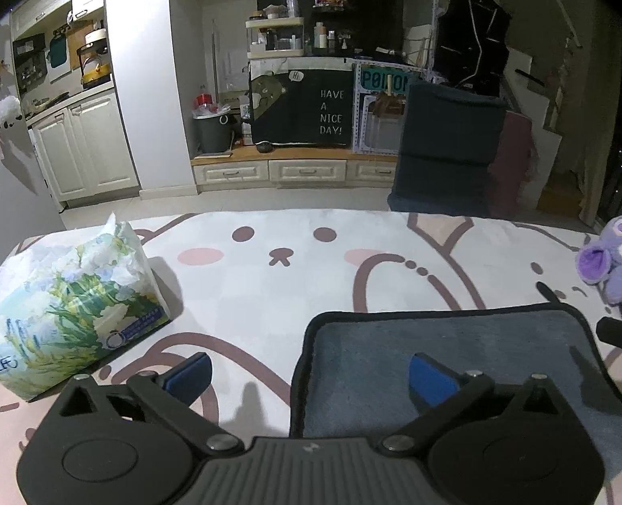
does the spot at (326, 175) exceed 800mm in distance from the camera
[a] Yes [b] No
[a] Yes
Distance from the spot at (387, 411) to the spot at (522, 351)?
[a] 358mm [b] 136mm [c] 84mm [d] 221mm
[b] 136mm
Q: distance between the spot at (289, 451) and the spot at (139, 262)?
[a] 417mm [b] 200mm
[b] 200mm
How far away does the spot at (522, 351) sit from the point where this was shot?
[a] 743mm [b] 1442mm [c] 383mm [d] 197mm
[d] 197mm
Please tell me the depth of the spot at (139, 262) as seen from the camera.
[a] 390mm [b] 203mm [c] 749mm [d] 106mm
[b] 203mm
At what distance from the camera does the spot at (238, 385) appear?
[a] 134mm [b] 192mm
[b] 192mm
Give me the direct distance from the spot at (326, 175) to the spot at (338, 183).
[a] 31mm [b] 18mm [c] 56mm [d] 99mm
[d] 99mm
